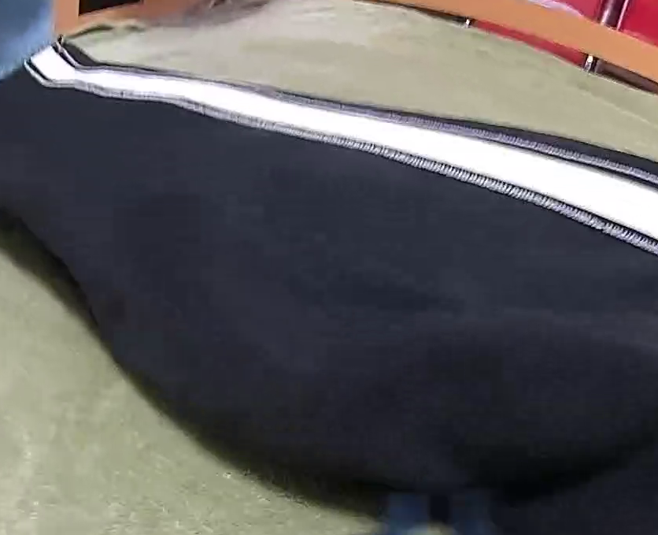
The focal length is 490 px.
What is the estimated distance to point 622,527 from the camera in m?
0.087

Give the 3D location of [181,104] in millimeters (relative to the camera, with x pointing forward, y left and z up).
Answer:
(319, 106, 117)

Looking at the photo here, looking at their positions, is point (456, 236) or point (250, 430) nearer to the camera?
point (250, 430)

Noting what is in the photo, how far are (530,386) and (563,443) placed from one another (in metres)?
0.016

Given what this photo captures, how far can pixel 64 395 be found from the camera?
5.57 inches

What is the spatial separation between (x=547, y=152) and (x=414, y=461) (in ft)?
0.679

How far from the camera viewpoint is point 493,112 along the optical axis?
0.424 metres

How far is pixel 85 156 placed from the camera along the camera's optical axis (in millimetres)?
250

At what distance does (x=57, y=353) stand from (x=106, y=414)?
0.124ft

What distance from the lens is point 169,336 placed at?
149 millimetres

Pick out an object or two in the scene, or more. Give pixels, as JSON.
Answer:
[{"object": "pants", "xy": [467, 328]}]

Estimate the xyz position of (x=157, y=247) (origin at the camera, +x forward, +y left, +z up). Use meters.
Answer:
(0.182, 0.067, 0.010)

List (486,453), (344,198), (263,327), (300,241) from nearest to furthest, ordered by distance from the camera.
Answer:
(486,453) < (263,327) < (300,241) < (344,198)

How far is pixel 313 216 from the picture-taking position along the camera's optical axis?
206 millimetres

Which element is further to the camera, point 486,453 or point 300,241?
point 300,241

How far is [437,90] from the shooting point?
0.461 m

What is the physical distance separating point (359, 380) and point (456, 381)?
1.01 inches

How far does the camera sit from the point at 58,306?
0.578ft
